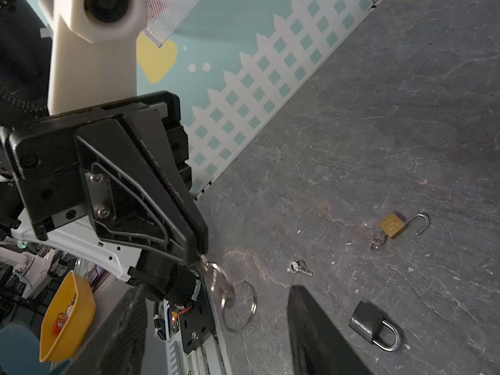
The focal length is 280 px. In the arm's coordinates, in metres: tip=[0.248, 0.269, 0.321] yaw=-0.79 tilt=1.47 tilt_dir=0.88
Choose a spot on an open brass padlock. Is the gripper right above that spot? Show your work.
Open brass padlock: pixel (394, 225)
Where the gripper would land: below the image
Offset right in the image ≈ 0.050 m
Offset up in the image ≈ 0.193 m
Image right, in the arm's axes = (cos(yaw), sin(yaw)) = (cos(-0.79), sin(-0.79)) = (0.704, -0.710)
Image up, in the arm's axes = (-sin(yaw), cos(yaw)) = (0.710, 0.704)
Move = offset right × image right + offset up × image up = 0.050 × (0.704, -0.710) + 0.193 × (0.710, 0.704) = (0.172, 0.100) m
Goal = tip + move = (0.248, 0.269) + (0.172, 0.100) = (0.420, 0.369) m
Distance to move = √(0.172² + 0.100²) = 0.199 m
Lined up (within 0.02 m)? 0.199 ≥ 0.02, so no
